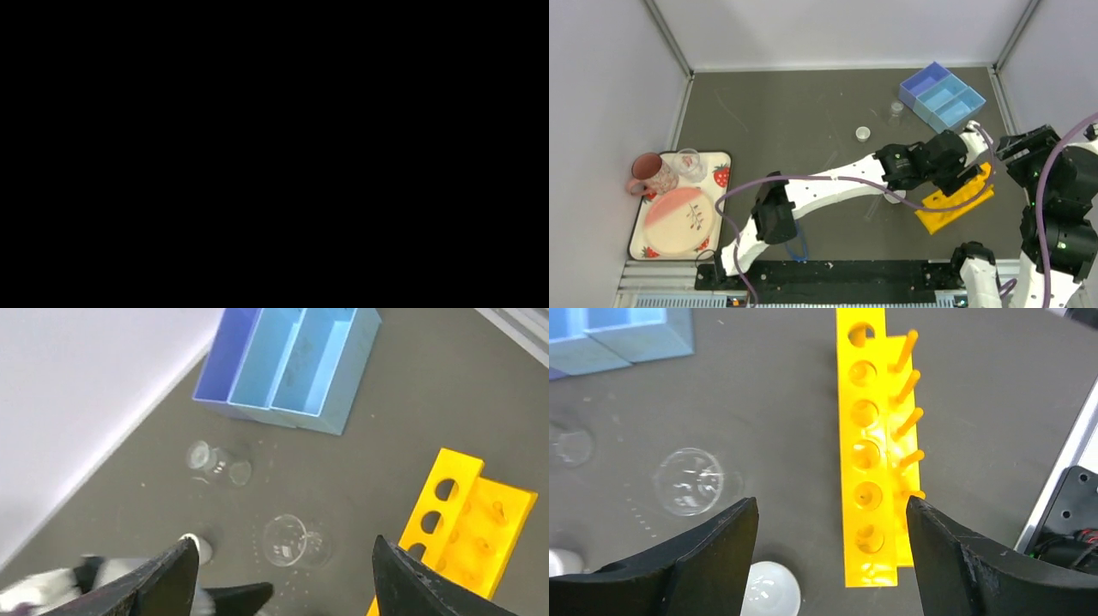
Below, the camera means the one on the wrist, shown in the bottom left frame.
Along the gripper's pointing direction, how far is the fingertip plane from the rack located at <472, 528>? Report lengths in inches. 6.3 inches
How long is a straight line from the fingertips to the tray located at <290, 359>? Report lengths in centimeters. 43.6 centimeters
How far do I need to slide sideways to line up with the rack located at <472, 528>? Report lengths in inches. right 7.0 inches
